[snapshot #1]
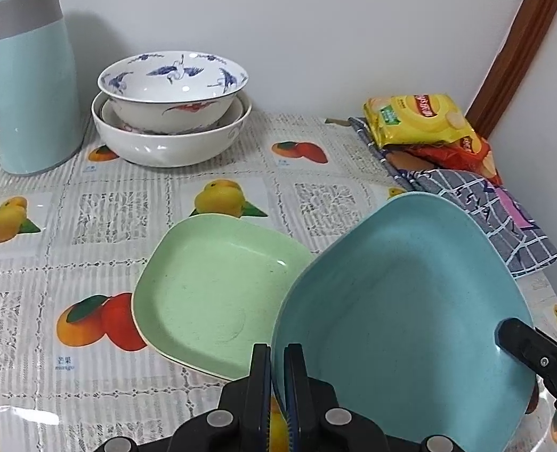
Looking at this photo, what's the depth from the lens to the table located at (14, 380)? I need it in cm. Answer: approx. 17.2 centimetres
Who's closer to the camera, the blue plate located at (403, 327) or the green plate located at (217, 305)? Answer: the blue plate
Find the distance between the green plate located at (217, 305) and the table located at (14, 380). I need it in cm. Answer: approx. 18.6 centimetres
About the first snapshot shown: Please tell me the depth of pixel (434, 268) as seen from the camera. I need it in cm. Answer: approx. 16.4 centimetres
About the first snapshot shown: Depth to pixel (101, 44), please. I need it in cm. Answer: approx. 36.5 centimetres
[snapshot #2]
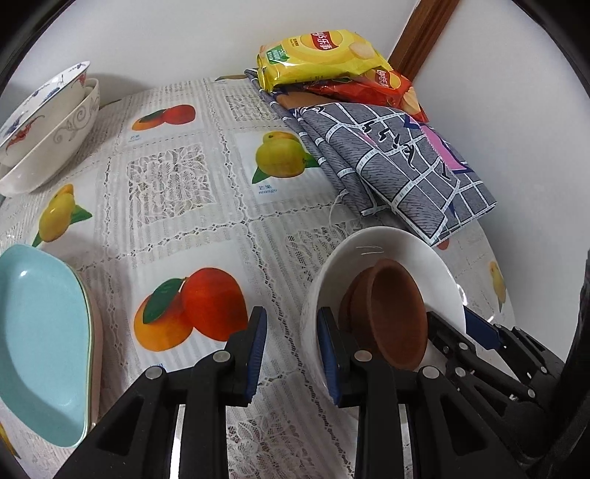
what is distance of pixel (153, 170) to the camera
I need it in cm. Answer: approx. 17.6 centimetres
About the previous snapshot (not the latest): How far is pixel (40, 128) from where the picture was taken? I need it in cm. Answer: approx. 29.5 centimetres
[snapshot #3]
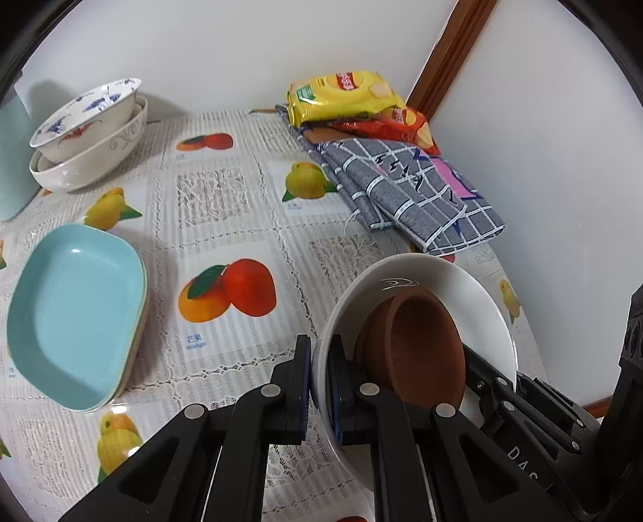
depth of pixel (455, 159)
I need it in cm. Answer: approx. 47.3 centimetres
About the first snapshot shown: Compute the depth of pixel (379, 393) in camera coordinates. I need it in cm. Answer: approx. 13.3 centimetres
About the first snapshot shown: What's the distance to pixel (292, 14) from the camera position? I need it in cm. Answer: approx. 43.0 centimetres
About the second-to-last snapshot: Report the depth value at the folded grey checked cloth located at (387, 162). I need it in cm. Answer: approx. 17.1 centimetres
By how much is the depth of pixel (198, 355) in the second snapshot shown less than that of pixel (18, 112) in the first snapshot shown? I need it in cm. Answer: 13.1 centimetres
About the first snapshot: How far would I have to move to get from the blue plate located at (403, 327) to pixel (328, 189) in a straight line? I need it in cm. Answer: approx. 27.5 centimetres
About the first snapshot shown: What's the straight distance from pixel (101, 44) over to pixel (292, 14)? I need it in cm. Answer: approx. 28.2 centimetres
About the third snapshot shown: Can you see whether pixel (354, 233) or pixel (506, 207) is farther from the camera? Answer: pixel (506, 207)
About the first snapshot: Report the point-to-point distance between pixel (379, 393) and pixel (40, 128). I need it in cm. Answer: approx. 41.1 centimetres
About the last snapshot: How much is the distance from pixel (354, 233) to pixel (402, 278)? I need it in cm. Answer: approx. 15.2 centimetres
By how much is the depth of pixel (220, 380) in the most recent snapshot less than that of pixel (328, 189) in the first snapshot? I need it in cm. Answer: 24.3 centimetres
